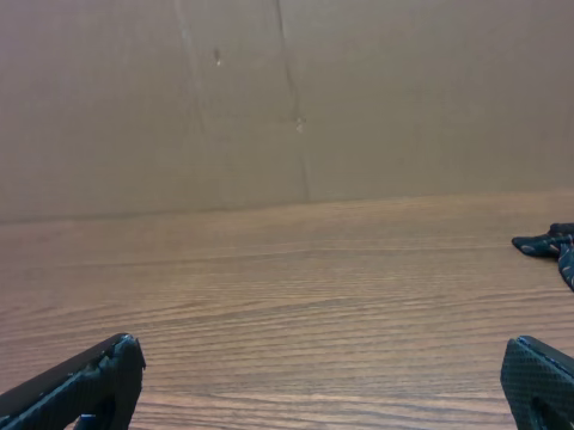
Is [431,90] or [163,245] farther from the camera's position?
[163,245]

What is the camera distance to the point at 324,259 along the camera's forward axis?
0.479 metres

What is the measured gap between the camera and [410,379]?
300 millimetres

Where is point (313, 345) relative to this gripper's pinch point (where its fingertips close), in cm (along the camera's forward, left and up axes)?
(25.7, -1.7, -8.4)

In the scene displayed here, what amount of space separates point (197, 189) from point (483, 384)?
523 mm

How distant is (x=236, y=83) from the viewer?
58.1 cm

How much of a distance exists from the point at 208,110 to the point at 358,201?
0.895ft

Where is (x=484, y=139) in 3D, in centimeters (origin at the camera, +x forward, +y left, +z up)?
(54.6, -29.2, 11.2)

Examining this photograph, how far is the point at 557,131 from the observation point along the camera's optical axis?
0.521 meters

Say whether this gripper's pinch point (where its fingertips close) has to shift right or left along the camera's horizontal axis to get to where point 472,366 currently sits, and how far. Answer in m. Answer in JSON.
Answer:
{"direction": "right", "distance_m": 0.141}

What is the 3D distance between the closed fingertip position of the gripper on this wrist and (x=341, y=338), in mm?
274

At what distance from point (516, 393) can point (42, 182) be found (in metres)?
0.815

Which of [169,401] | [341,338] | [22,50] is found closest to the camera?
[169,401]

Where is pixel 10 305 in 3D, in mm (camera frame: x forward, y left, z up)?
(509, 341, -112)

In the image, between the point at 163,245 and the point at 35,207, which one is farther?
the point at 35,207

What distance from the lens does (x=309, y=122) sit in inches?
23.09

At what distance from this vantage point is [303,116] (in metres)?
0.585

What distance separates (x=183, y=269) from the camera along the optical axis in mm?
517

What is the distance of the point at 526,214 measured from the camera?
0.496 metres

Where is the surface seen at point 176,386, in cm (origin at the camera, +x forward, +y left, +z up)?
(33.9, 9.3, -14.6)

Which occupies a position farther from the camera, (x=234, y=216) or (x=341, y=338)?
(x=234, y=216)

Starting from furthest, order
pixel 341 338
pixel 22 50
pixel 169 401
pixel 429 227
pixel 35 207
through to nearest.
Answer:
pixel 35 207
pixel 22 50
pixel 429 227
pixel 341 338
pixel 169 401

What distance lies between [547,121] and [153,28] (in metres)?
0.578

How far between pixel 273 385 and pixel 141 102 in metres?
0.488

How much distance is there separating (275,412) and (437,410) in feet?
0.393

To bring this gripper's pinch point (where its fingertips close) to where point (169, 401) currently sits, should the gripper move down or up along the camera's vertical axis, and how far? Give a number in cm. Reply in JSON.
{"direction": "down", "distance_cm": 11.8}

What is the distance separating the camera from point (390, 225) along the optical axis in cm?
53.2
